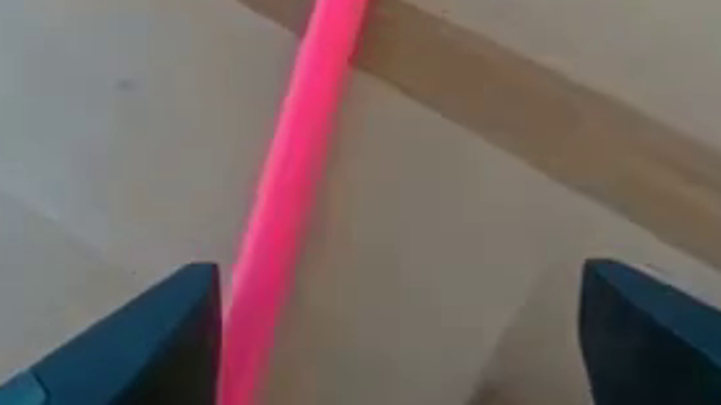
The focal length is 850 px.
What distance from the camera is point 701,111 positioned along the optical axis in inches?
5.22

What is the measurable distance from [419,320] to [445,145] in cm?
2.7

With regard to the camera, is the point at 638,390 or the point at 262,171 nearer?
the point at 638,390

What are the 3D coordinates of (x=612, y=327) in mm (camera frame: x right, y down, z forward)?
(28, 14, 98)

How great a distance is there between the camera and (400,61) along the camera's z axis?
134 millimetres

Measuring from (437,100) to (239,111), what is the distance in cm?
3.1

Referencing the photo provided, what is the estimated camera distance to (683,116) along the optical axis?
132mm

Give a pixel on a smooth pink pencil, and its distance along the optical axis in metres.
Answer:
(330,71), 0.132 metres

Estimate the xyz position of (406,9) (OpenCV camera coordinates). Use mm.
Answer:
(7, -31, 135)

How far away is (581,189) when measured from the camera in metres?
0.13

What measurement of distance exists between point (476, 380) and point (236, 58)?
2.41 inches

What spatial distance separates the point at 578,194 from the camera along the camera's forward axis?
0.13 meters

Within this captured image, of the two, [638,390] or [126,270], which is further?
[126,270]

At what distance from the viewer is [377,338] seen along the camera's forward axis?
12.4 cm

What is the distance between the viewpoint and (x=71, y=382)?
0.07 meters

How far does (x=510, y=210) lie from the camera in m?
0.13

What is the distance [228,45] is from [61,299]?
0.05 metres
